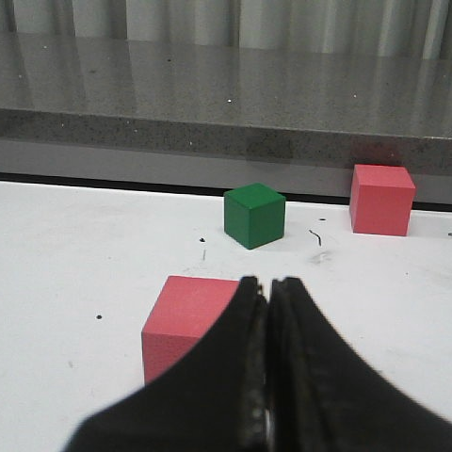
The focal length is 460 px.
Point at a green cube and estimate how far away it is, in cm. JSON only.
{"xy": [254, 207], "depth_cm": 46.2}
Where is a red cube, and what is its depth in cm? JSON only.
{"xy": [382, 193], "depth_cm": 49.8}
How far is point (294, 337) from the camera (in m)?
0.09
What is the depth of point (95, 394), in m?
0.31
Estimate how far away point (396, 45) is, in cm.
112.9
